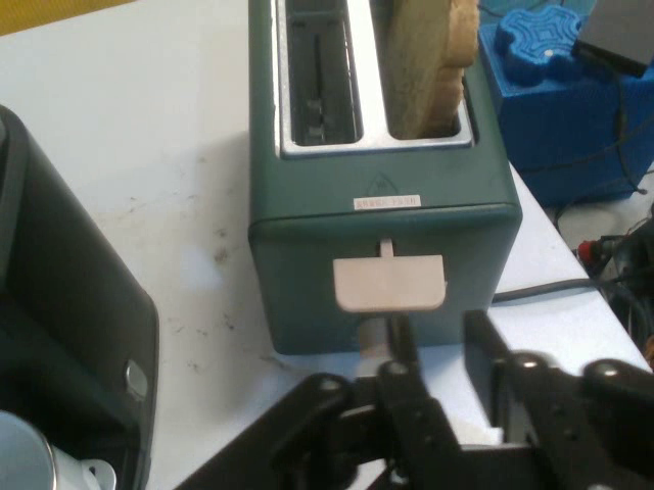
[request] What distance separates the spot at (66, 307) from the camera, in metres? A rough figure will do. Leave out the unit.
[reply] 0.29
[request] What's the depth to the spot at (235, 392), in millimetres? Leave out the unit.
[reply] 399
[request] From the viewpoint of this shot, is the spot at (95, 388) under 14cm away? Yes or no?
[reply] no
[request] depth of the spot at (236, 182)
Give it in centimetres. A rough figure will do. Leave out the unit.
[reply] 49
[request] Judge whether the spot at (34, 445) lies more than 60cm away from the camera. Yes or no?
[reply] no
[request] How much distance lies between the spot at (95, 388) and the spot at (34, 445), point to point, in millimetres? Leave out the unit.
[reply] 39
